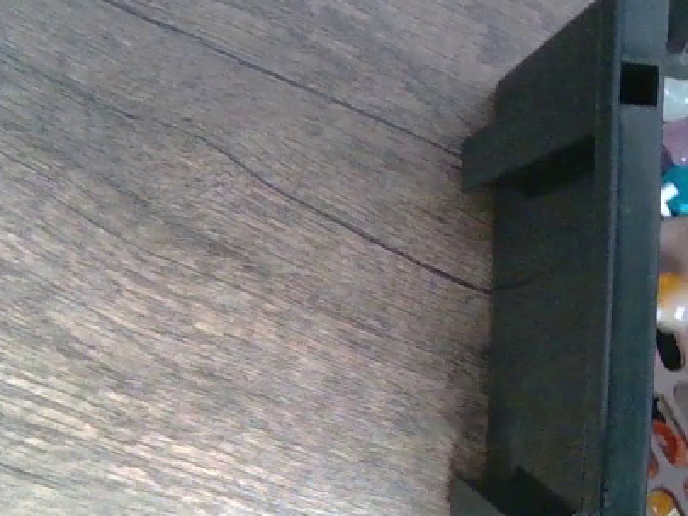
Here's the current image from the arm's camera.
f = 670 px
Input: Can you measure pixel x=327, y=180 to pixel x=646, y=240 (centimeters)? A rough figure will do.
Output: 9 cm
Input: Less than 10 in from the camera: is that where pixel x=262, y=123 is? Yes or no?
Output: yes
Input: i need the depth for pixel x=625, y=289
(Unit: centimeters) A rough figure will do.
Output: 11 cm
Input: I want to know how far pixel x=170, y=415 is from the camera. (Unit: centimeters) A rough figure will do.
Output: 17 cm
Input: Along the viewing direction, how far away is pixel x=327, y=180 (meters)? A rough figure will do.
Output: 0.18 m
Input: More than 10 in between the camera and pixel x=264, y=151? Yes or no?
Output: no
